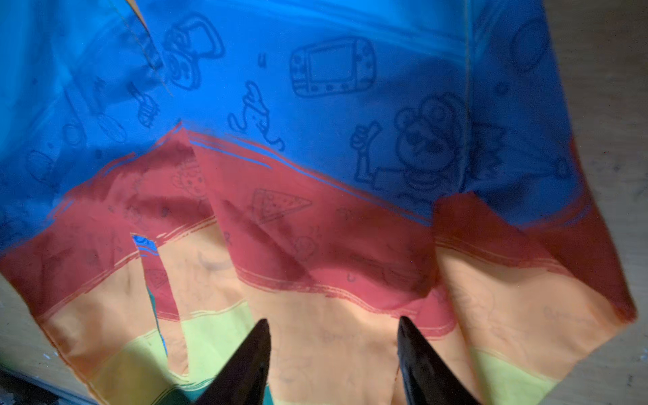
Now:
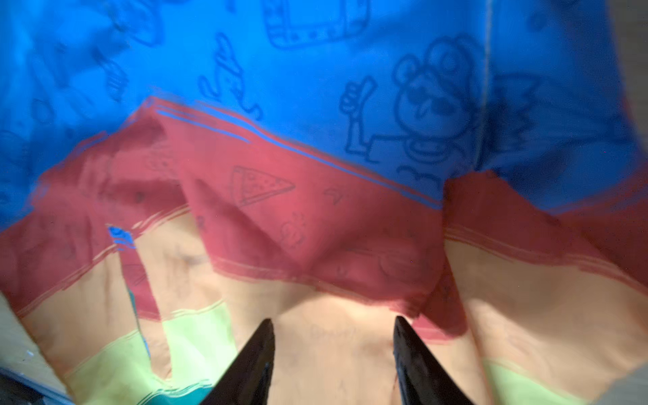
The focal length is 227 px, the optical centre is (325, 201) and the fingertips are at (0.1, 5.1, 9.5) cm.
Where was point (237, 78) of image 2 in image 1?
[263, 117]
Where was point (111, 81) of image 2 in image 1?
[143, 110]
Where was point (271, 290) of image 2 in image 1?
[287, 299]
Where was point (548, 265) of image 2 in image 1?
[521, 267]
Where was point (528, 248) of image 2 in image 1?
[504, 254]
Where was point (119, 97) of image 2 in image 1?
[150, 124]
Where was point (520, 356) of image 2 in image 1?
[502, 344]
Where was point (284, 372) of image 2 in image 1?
[299, 371]
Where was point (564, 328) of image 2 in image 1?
[536, 319]
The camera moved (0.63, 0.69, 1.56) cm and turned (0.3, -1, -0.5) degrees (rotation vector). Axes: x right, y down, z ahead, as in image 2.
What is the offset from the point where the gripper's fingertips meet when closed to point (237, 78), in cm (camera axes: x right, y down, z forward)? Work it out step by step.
In image 1: (263, 117)
Lens distortion: small
With the camera's turn undone = (263, 117) rotated by (-0.3, 1, 0.5) degrees = (268, 118)
Shift in y = 118 - 78 = 40 px
Pixels from centre = 118 - 201 = -83 px
Depth = (focal length · move down - pixels from centre · move ahead) / shift = (227 · 0.69 - (-83) · 1.56) / 40 = (156.63 - (-129.48)) / 40 = 286.11 / 40 = 7.2 cm
Right of the camera ≈ -2.8 cm
Down from the camera ≈ -3.6 cm
From the fingertips = (right, down, depth) - fingertips = (-2.8, -3.6, 7.2) - (0.1, 5.1, 9.5) = (-2.9, -8.7, -2.3) cm
Is that point where the fingertips would close? no
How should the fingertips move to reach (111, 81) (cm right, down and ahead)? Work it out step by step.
In image 1: (143, 110)
Lens distortion: small
With the camera's turn undone = (143, 110) rotated by (-0.3, 1, 0.5) degrees = (151, 111)
Shift in x = 151 - 111 = 40 px
Pixels from centre = 151 - 325 = -174 px
Depth = (focal length · move right - pixels from centre · move ahead) / shift = (227 · 0.63 - (-174) · 1.56) / 40 = (143.01 - (-271.44)) / 40 = 414.45 / 40 = 10.4 cm
Right of the camera ≈ -9.9 cm
Down from the camera ≈ -5.1 cm
From the fingertips = (right, down, depth) - fingertips = (-9.9, -5.1, 10.4) - (0.1, 5.1, 9.5) = (-10.0, -10.2, 0.9) cm
Is that point where the fingertips would close? no
